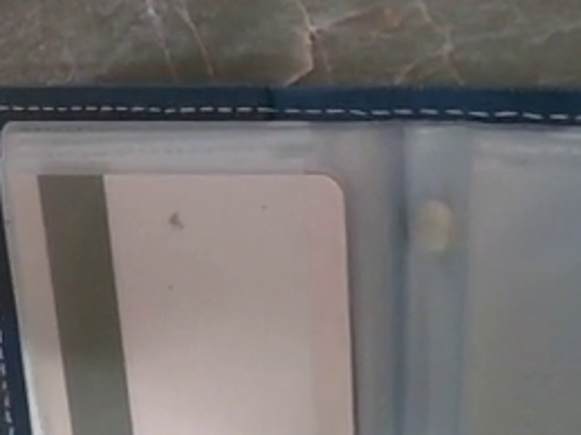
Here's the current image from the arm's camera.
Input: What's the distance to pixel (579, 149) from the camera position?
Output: 9.7 centimeters.
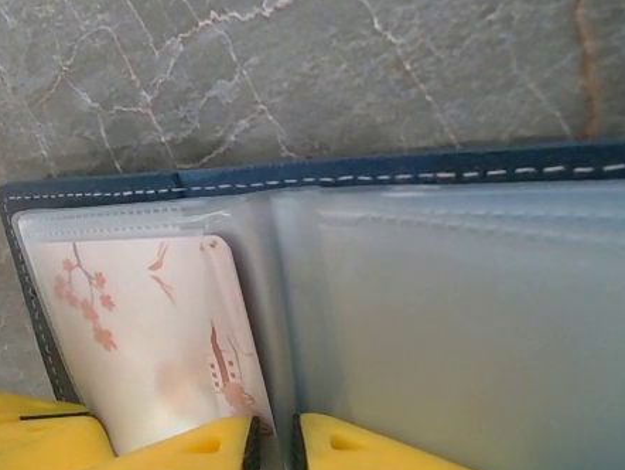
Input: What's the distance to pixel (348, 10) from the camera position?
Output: 7.6 centimeters.
